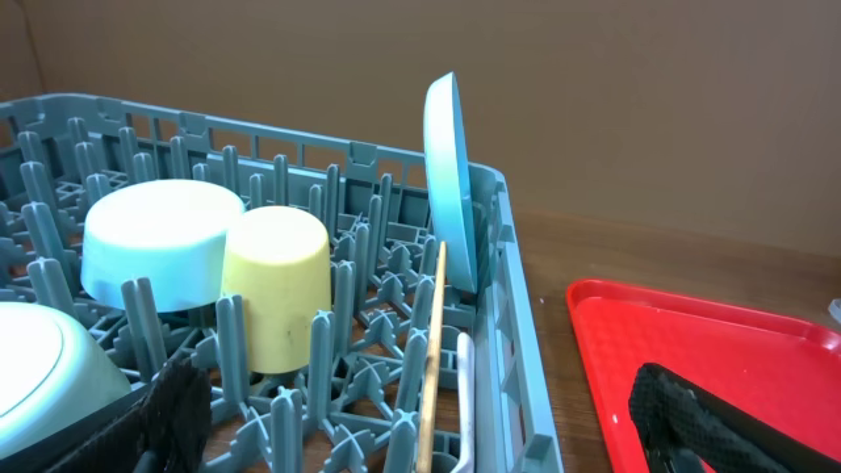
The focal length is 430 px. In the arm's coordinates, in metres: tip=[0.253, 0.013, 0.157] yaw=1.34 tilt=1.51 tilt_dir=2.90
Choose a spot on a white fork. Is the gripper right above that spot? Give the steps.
White fork: at (463, 394)
Going straight down, the gripper lands: below the picture
Error right in the picture ≈ 0.052 m
Error up in the picture ≈ 0.127 m
Picture right, in the arm's axes = (cos(yaw), sin(yaw)) = (cos(1.34), sin(1.34)) = (0.229, 0.973)
Picture up, in the arm's axes = (-sin(yaw), cos(yaw)) = (-0.973, 0.229)
Move = error right * picture right + error up * picture up = 0.052 * (0.229, 0.973) + 0.127 * (-0.973, 0.229) = (-0.112, 0.080) m
Goal = tip + move = (0.253, 0.013) + (-0.112, 0.080) = (0.141, 0.093) m
Distance to move = sqrt((-0.112)^2 + 0.080^2) = 0.138 m
Lined up (within 0.02 m)? 0.138 >= 0.02, so no
